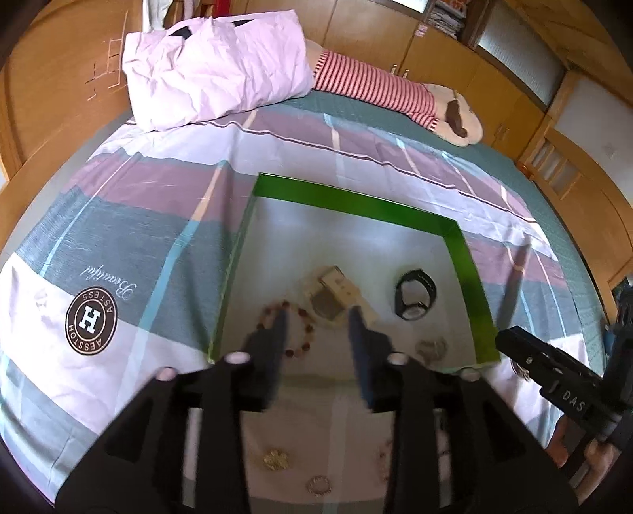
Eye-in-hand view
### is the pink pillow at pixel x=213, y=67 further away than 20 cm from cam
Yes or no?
yes

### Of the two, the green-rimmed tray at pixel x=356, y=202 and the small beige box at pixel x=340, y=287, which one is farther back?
the green-rimmed tray

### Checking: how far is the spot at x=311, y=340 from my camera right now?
approx. 23.1 cm

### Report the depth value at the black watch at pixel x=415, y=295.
approx. 29.8 cm

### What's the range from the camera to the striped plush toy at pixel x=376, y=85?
approx. 75.1 cm

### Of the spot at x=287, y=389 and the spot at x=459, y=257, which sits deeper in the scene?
the spot at x=459, y=257

